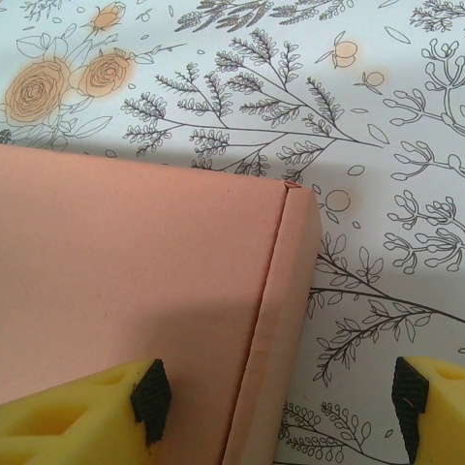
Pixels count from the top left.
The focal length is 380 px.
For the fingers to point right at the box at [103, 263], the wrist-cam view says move up.
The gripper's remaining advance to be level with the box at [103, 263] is 1in.
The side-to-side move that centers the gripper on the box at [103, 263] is 2in to the left.
